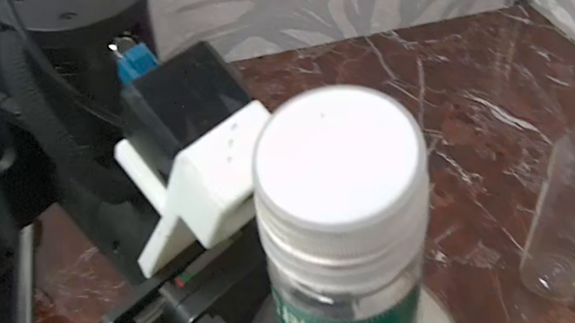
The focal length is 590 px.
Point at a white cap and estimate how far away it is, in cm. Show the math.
Pixel: (338, 152)
Edges: (341, 86), (341, 292)
Size in the image = 292 - 86 = 206 px
Real size: about 4.5 cm
Depth = focal length * real size / size in the image = 590 * 4.5 / 206 = 12.9 cm
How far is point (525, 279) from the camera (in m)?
0.520
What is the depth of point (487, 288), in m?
0.519
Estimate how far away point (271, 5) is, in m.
0.832
